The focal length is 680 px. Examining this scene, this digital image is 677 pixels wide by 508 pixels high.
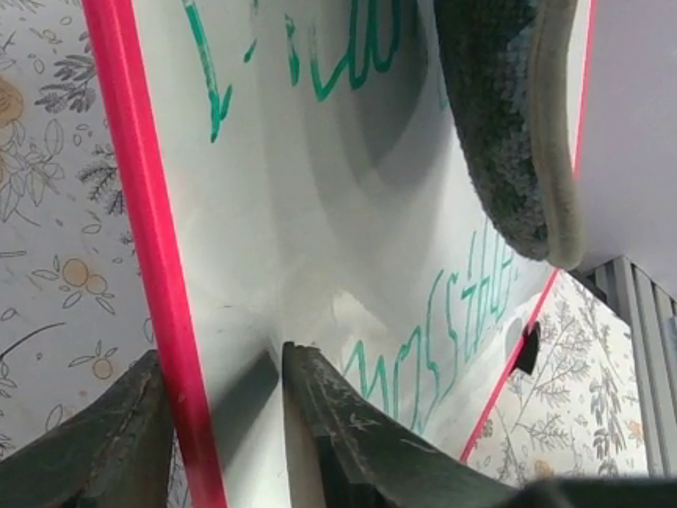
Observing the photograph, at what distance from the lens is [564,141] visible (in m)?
0.148

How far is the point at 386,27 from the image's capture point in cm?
17.8

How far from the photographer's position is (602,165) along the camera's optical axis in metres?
0.601

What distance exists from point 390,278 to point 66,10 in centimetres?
24.0

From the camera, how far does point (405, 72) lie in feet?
0.637

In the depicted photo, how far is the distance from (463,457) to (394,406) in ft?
0.422

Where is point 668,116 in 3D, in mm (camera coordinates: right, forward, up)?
(251, 561, 105)

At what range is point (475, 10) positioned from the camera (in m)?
0.144

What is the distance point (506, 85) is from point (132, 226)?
8.3cm

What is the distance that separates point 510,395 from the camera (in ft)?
1.419

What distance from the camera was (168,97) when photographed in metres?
0.106

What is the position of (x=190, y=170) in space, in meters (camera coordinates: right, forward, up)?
(-0.026, 0.114, 0.014)

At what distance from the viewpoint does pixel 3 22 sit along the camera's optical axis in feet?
0.996

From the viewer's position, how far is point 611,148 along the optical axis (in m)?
0.588

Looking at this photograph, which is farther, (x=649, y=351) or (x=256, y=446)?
(x=649, y=351)

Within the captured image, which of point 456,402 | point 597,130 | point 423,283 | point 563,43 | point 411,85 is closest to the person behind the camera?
point 563,43

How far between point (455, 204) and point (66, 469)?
0.201 meters

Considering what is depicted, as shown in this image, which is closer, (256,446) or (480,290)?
(256,446)

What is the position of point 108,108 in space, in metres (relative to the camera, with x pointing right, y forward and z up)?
(-0.035, 0.101, 0.022)

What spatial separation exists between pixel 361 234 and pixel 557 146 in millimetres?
56

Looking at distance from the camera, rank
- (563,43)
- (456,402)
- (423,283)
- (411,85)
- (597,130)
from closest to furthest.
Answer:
(563,43)
(411,85)
(423,283)
(456,402)
(597,130)
